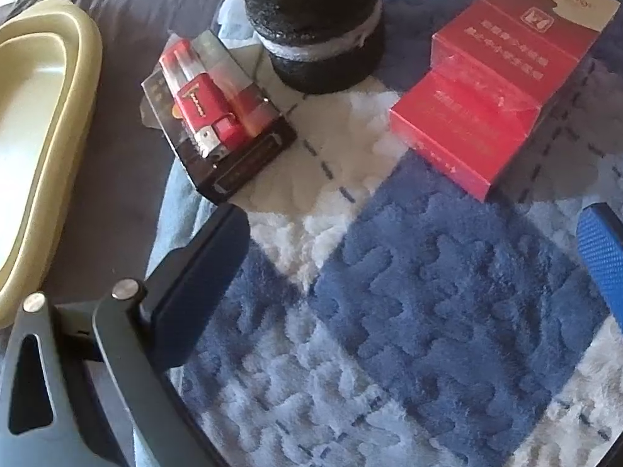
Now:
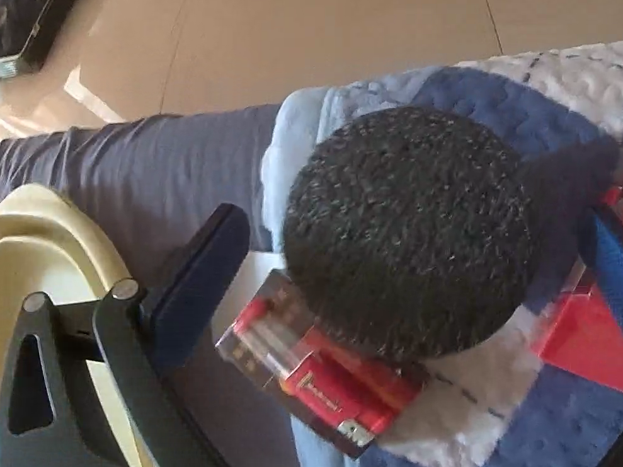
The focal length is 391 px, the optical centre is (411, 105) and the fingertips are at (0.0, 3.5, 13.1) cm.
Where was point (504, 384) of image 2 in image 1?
[362, 165]
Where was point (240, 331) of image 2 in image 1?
[164, 63]
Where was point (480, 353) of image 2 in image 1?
[348, 126]
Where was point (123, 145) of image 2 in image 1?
out of view
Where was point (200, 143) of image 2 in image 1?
out of view
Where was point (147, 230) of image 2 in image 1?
[129, 32]
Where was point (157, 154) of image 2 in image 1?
out of view
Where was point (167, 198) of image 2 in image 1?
[153, 12]
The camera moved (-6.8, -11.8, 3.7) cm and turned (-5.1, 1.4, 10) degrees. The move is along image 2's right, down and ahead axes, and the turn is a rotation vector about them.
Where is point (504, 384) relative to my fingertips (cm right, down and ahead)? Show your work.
Same point in image 1: (362, 165)
Lens distortion: too large to triangulate
Estimated depth ~ 14.9 cm
Right of the camera ~ 4.5 cm
Down from the camera ~ 13.4 cm
From the fingertips = (right, down, depth) - fingertips = (4.5, 13.4, 14.9) - (0.0, 3.5, 13.1) = (4.5, 9.9, 1.8) cm
Between the fingers? no
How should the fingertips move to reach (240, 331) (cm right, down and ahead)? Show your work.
Same point in image 1: (164, 63)
Lens distortion: too large to triangulate
Estimated depth ~ 14.4 cm
Right of the camera ~ -7.8 cm
Down from the camera ~ 10.3 cm
From the fingertips = (right, down, depth) - fingertips = (-7.8, 10.3, 14.4) - (0.0, 3.5, 13.1) = (-7.8, 6.8, 1.3) cm
Between the fingers? no
